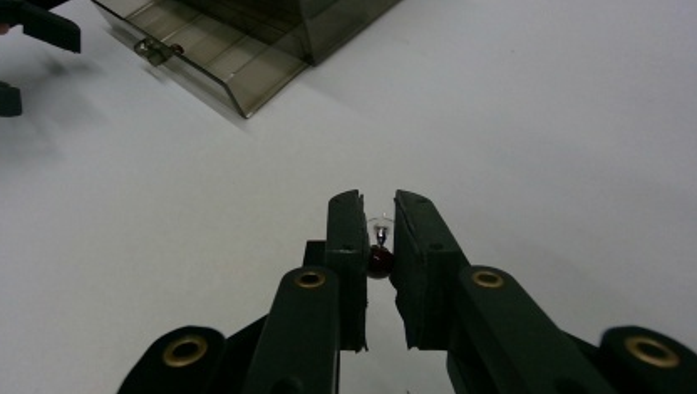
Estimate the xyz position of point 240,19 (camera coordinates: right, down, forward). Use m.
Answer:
(-0.089, -0.146, 0.298)

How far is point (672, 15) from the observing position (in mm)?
239

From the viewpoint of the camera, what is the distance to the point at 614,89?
8.31 inches

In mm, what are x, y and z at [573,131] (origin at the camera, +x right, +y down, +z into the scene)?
(123, -36, 198)

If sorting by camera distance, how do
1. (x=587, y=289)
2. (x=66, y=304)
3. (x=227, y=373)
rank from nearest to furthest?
(x=227, y=373)
(x=587, y=289)
(x=66, y=304)

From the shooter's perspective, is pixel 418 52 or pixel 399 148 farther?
pixel 418 52

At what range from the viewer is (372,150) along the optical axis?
213mm

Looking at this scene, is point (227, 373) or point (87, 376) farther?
point (87, 376)

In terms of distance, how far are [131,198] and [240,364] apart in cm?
20.0

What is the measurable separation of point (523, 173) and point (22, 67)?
0.439 meters

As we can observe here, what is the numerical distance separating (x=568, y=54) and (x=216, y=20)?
0.284m

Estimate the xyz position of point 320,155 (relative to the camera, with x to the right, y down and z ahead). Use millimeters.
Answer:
(-16, -25, 217)

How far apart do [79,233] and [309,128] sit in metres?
0.150

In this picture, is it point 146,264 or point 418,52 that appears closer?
point 146,264

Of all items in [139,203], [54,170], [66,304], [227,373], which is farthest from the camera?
[54,170]

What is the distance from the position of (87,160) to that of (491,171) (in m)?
0.262

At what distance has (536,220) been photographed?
0.563 ft

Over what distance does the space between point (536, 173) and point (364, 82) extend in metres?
0.124

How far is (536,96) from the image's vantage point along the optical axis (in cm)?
21.7

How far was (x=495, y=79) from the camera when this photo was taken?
230mm

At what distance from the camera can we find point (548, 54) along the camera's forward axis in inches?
9.30

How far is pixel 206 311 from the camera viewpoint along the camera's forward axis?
0.562 ft

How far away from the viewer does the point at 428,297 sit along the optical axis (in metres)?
0.075
